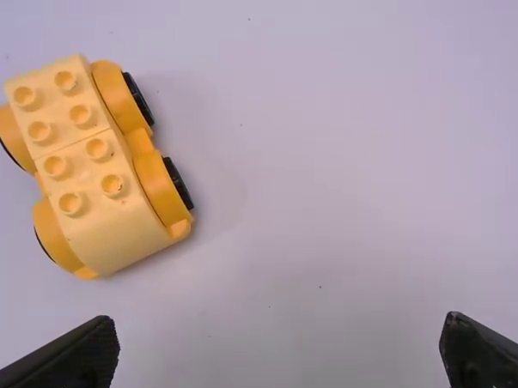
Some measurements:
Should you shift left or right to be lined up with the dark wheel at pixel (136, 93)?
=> The answer is left.
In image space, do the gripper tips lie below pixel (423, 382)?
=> No.
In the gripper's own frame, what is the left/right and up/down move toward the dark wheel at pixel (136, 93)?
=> Shift 0.064 metres left and 0.054 metres up.
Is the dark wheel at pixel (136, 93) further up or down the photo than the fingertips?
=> In the photo, the dark wheel at pixel (136, 93) appears further up.
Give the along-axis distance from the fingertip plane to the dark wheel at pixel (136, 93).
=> 0.088 metres more.
